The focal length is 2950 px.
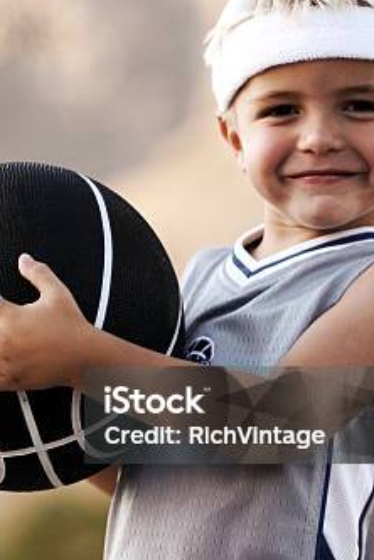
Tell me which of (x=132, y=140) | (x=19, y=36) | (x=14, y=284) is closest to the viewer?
(x=14, y=284)

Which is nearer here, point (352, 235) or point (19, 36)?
point (352, 235)

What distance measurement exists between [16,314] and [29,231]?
142mm

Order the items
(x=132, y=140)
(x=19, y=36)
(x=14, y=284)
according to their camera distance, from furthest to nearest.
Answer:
(x=132, y=140) → (x=19, y=36) → (x=14, y=284)

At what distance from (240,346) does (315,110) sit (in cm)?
24

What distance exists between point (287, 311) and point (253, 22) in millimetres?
311

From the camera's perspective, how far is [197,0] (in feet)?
56.6

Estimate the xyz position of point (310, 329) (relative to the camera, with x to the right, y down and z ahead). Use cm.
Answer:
(11, 5, 271)

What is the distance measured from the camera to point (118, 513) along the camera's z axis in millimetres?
2910

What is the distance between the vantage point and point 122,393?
2.71 meters

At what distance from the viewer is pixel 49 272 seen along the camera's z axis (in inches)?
105

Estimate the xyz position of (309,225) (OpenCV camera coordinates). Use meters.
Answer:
(0.12, -0.05, 2.93)

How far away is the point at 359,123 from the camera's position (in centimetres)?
284

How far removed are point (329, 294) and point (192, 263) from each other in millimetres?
585

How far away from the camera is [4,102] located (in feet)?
56.1

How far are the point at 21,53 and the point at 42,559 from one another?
2901mm

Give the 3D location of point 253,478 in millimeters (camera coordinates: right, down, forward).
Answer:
(62, 184, 2738)

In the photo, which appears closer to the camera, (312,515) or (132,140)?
(312,515)

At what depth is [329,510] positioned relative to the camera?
2.75m

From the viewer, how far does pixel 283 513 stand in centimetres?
272

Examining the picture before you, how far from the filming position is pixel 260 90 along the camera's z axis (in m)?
2.93

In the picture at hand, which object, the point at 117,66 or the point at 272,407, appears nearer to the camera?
the point at 272,407

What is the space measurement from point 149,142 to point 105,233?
1427 cm
